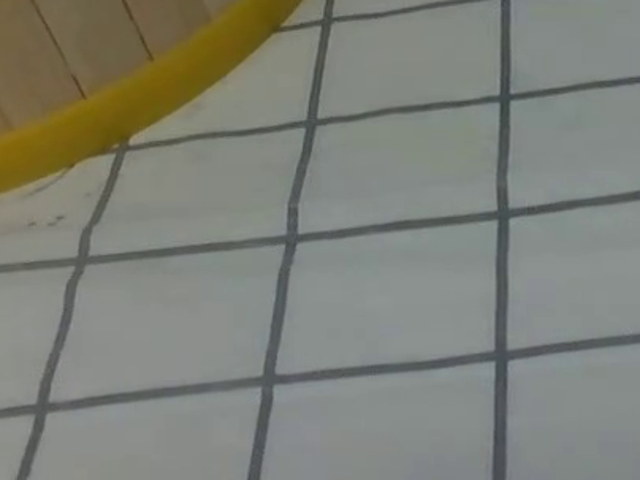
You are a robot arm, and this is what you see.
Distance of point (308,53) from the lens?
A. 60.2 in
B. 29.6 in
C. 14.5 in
C. 14.5 in
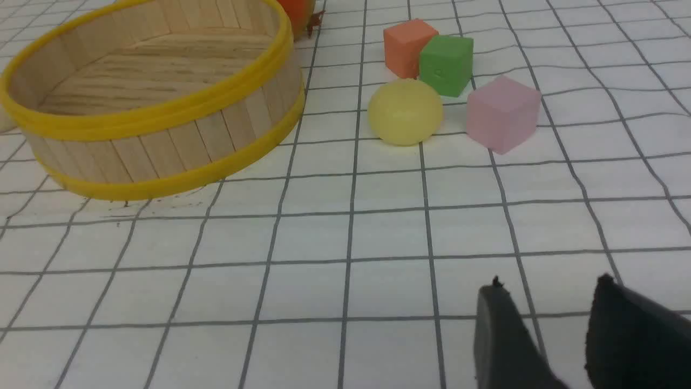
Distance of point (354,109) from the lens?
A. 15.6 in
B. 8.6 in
A. 15.6 in
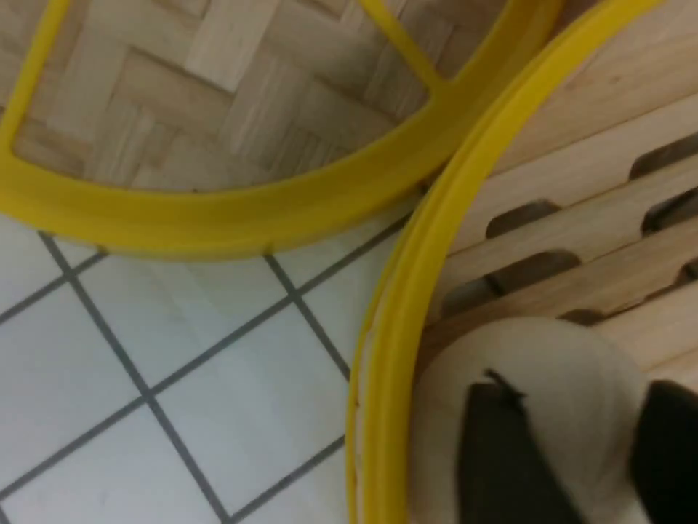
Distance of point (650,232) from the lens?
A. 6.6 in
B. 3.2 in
A. 6.6 in
